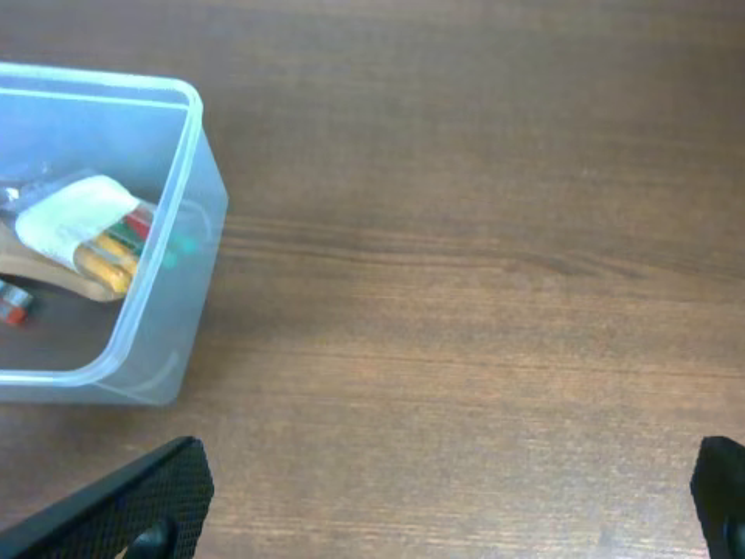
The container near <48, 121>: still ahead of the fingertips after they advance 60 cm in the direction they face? No.
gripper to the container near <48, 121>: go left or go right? Left.
